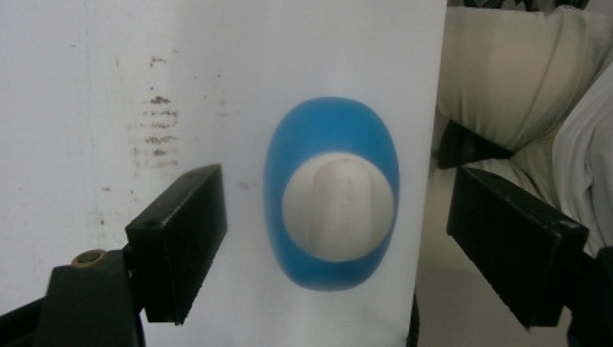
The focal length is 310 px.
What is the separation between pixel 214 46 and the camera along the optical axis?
0.26m

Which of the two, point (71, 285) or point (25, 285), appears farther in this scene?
point (25, 285)

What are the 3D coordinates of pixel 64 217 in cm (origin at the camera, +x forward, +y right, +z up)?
(28.6, -22.3, -4.0)

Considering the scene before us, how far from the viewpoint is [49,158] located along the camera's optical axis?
0.28 meters

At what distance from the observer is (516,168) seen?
433mm

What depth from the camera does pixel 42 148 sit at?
27.7cm

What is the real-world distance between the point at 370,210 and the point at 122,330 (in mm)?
59

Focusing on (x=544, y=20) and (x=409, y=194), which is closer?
(x=409, y=194)

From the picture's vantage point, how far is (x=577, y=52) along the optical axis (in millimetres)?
356

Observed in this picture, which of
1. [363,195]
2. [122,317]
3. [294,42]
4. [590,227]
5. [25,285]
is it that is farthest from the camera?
[590,227]

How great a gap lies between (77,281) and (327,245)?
5.8cm

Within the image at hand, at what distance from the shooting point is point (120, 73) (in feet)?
0.88

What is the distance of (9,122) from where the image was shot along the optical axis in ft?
0.90

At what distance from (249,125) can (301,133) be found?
171mm

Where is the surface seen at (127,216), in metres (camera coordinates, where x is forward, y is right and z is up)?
(0.285, -0.164, -0.039)

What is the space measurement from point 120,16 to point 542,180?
494 mm

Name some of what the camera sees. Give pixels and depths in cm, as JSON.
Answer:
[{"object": "white cap", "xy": [337, 208], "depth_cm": 8.2}, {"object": "bottle", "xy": [331, 130], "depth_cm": 10.8}]

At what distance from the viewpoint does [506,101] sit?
1.280 ft
